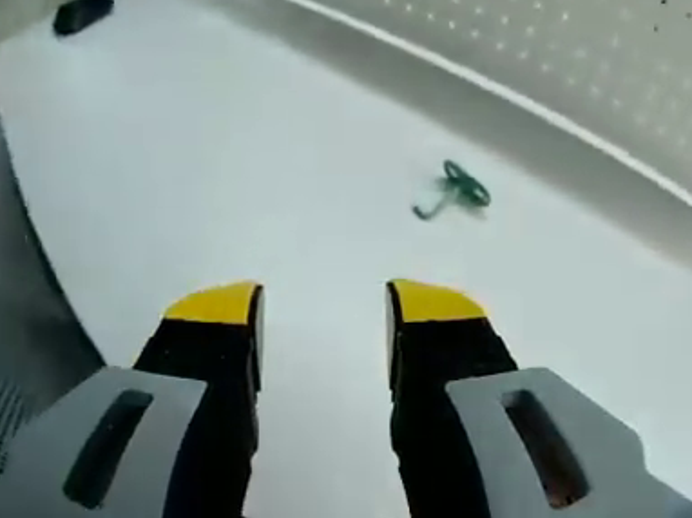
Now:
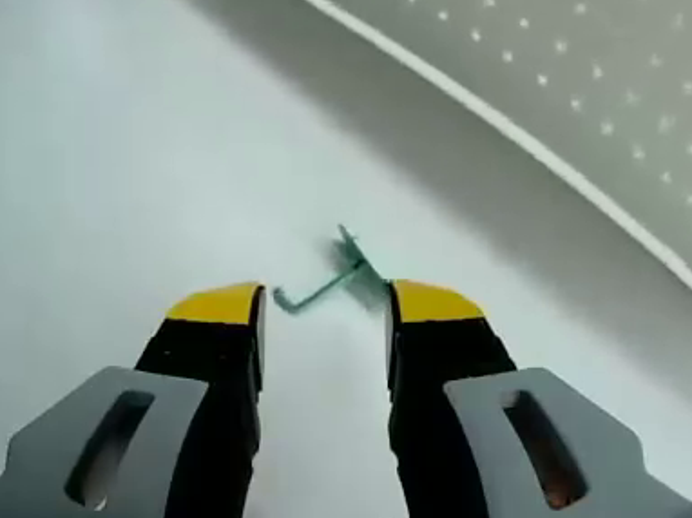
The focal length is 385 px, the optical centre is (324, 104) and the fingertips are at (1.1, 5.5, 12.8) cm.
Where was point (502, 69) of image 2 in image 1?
[519, 65]
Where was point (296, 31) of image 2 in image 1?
[364, 54]
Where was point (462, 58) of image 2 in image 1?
[490, 61]
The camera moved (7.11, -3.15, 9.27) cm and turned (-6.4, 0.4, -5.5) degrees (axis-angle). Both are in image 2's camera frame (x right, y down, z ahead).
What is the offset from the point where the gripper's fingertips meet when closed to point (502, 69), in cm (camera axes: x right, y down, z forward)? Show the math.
In image 1: (519, 65)
Lens distortion: large, but it mostly cancels out here
With the camera's turn undone = (519, 65) rotated by (6.4, -0.4, 5.5) degrees = (523, 40)
Disparity in y = 40 − 69 = -29 px
Pixels from centre = 40 − 104 = -64 px
Depth = (focal length × move down − pixels from centre × move ahead) / disparity = (385 × (-3.15) − (-64) × 9.27) / (-29) = (-1212.75 − (-593.28)) / (-29) = -619.47 / (-29) = 21.4 cm
Right of the camera ≈ 10.8 cm
Down from the camera ≈ -2.1 cm
From the fingertips = (right, down, depth) − fingertips = (10.8, -2.1, 21.4) − (1.1, 5.5, 12.8) = (9.7, -7.6, 8.6) cm
Between the fingers? no
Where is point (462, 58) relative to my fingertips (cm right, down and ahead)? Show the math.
In image 1: (490, 61)
Lens distortion: too large to triangulate
Depth ≈ 24.1 cm
Right of the camera ≈ 9.1 cm
Down from the camera ≈ -3.0 cm
From the fingertips = (right, down, depth) − fingertips = (9.1, -3.0, 24.1) − (1.1, 5.5, 12.8) = (8.0, -8.5, 11.3) cm
Between the fingers? no
